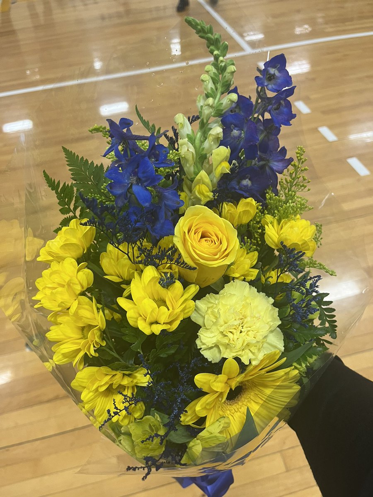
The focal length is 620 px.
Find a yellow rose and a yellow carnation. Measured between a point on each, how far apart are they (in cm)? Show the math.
Yellow rose: pixel (205, 245), depth ≈ 47.1 cm
Yellow carnation: pixel (237, 324), depth ≈ 48.4 cm
Offset across the image ≈ 6.7 cm
Depth offset = 48.4 - 47.1 = 1.3 cm
Straight-line distance = sqrt(offset across the image^2 + depth offset^2) = sqrt(6.7^2 + 1.3^2) = 6.8 cm
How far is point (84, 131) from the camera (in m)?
0.660
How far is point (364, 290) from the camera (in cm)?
62.7
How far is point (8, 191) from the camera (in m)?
0.628
